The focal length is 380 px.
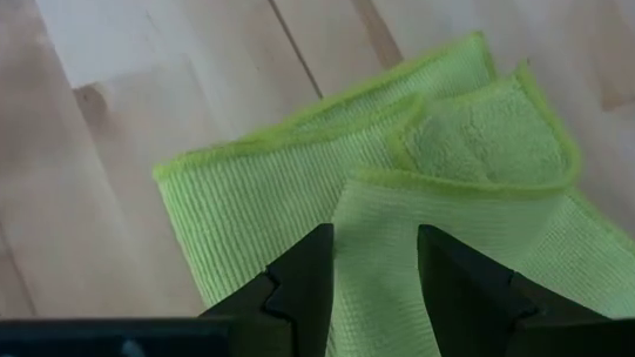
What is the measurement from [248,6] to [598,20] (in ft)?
0.61

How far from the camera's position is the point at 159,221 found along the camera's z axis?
141mm

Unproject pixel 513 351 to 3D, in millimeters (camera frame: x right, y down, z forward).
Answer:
(30, 26, 56)

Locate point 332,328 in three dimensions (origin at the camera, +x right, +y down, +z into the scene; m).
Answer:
(0.005, 0.050, 0.128)

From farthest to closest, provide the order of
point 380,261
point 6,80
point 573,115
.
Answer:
point 573,115 → point 6,80 → point 380,261

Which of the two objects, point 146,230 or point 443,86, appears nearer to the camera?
point 146,230

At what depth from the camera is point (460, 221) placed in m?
0.13

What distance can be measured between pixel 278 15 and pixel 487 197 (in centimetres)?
11.6

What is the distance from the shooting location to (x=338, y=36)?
0.556 feet

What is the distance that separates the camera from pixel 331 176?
0.14 metres

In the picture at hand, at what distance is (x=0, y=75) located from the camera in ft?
0.48

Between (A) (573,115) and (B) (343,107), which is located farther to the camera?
(A) (573,115)

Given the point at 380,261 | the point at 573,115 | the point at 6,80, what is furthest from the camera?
the point at 573,115

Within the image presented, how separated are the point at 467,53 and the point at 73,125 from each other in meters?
0.16

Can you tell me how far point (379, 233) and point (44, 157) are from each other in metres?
0.12

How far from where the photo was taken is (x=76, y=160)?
5.60 inches

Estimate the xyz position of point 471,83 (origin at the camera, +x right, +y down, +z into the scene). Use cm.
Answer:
(6.8, -4.1, 16.2)

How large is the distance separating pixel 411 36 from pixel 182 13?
0.10 meters

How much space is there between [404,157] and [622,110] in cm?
13.6

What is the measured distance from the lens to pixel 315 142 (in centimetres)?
14.1

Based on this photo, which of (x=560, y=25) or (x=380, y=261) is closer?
(x=380, y=261)

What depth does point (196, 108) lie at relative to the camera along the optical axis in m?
0.15

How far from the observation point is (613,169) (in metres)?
0.17
